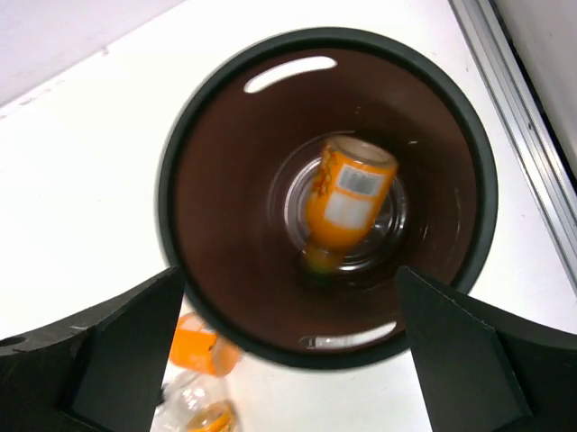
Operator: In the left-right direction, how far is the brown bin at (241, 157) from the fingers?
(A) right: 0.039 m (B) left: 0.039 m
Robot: B
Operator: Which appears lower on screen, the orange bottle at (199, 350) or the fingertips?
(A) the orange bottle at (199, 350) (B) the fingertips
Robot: A
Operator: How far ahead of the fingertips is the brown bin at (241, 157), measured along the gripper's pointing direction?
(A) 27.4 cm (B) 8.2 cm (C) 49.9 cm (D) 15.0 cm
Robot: D
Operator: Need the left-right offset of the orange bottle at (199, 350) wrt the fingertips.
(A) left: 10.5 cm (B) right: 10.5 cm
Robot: A
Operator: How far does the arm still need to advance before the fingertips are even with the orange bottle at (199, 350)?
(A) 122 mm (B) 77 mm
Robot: B
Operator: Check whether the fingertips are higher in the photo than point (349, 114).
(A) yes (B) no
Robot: B
